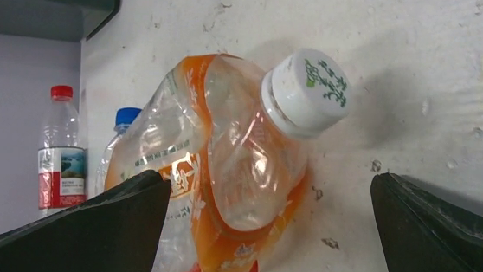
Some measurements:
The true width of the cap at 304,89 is 3.2 cm.
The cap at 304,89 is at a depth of 12.5 cm.
